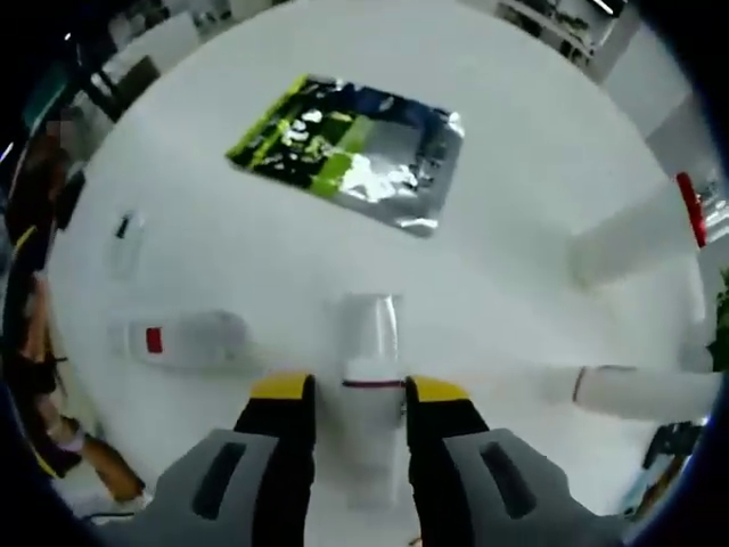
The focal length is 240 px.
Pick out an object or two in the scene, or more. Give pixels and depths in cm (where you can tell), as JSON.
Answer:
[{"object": "red-capped bottle", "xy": [643, 228]}, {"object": "green foil sachet", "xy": [353, 148], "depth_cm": 15.2}, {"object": "white counter", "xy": [547, 171], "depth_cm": 15.9}, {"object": "white bottle", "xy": [649, 393]}, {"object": "red label", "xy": [154, 340]}, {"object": "clear bottle", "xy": [371, 342]}]

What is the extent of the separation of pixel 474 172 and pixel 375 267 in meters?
0.104

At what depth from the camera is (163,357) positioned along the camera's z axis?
95mm

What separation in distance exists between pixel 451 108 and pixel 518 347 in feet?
0.653

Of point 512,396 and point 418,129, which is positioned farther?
point 418,129

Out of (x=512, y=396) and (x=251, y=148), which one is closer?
(x=512, y=396)

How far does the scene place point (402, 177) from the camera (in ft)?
0.488

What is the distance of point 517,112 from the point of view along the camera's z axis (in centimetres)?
17.5

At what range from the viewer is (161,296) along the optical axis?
131mm

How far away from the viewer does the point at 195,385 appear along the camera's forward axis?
0.392 ft

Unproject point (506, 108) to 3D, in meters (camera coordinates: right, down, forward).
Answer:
(0.149, -0.169, 0.175)

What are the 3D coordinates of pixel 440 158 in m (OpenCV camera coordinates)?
(0.056, -0.080, 0.153)

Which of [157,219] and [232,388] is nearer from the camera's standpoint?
[232,388]

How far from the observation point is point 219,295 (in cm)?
13.2

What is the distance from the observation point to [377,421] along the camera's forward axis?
0.120 meters

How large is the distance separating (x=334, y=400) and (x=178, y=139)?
0.874 feet

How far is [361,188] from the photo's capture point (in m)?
0.147

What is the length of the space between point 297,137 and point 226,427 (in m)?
0.209
